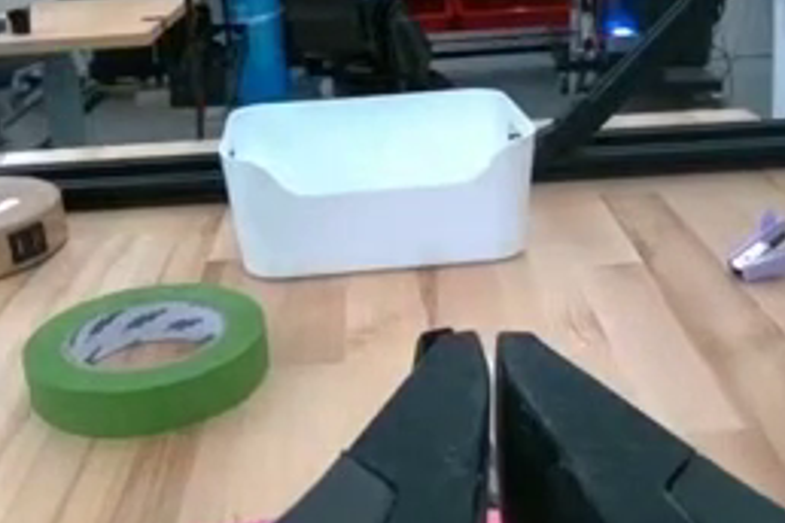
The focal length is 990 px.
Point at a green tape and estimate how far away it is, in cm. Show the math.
Pixel: (95, 399)
Endpoints: (26, 376), (267, 346)
Size in the image = sqrt((267 - 26)**2 + (376 - 346)**2) = 243 px
Actual size ~ 11.4 cm
Depth = focal length * actual size / size in the image = 990 * 11.4 / 243 = 46.4 cm
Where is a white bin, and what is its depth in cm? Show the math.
Pixel: (357, 193)
Endpoints: (229, 194), (529, 172)
Size in the image = sqrt((529 - 229)**2 + (194 - 172)**2) = 301 px
Actual size ~ 18.5 cm
Depth = focal length * actual size / size in the image = 990 * 18.5 / 301 = 60.8 cm
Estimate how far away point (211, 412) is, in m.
0.47
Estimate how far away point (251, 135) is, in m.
0.70
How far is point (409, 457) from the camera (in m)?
0.07
